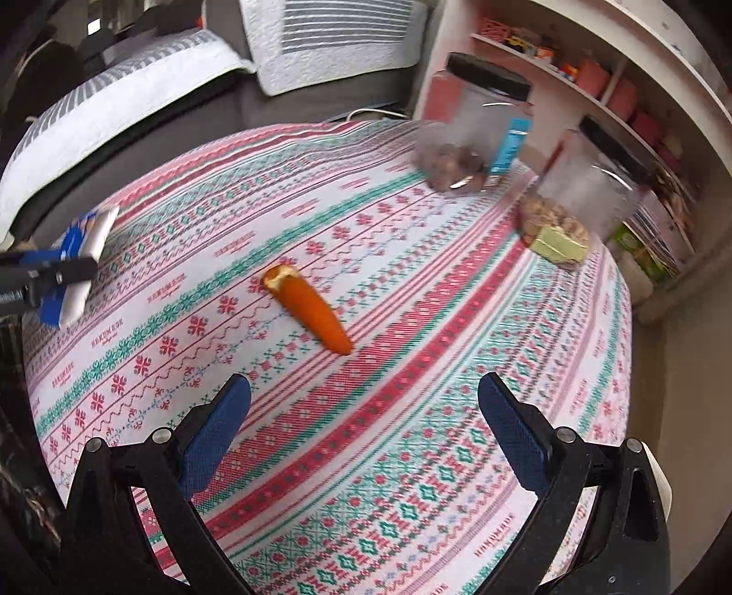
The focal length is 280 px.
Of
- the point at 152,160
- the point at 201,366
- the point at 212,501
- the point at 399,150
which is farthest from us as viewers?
the point at 152,160

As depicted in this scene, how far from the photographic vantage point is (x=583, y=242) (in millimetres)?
242

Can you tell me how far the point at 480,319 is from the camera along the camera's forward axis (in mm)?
226

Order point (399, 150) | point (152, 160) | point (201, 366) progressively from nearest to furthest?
1. point (201, 366)
2. point (399, 150)
3. point (152, 160)

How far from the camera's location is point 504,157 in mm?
260

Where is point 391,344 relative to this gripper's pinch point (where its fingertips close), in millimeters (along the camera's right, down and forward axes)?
(17, -3, 75)

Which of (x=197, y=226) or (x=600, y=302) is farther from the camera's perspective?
(x=600, y=302)

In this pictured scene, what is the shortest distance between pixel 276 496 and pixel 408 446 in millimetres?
93

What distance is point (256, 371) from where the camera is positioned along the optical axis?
17.9 centimetres

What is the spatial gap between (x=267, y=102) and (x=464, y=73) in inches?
22.86

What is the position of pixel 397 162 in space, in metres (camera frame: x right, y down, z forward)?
(0.039, -0.176, 0.332)

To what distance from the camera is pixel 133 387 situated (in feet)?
0.491

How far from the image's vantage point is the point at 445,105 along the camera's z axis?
9.11 inches

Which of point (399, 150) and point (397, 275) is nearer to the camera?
point (397, 275)

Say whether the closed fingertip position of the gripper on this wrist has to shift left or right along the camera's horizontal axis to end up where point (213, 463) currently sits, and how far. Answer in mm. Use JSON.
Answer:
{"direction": "left", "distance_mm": 50}

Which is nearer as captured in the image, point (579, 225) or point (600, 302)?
point (579, 225)

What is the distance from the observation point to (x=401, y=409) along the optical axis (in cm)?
18.0

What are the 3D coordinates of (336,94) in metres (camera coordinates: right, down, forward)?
(-0.096, -0.641, 0.711)

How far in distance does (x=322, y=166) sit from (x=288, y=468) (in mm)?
300

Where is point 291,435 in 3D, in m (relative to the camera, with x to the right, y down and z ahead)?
(-0.049, 0.087, 0.161)

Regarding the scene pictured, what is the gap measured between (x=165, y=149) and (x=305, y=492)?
0.662 meters

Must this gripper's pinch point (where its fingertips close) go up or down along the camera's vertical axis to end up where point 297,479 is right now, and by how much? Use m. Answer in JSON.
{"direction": "down", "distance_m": 0.077}

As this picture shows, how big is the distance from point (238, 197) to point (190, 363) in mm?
175

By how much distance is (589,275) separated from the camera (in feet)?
0.922

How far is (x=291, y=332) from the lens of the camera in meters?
0.197

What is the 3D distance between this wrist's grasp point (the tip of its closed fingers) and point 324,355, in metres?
0.070

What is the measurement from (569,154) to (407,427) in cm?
29.5
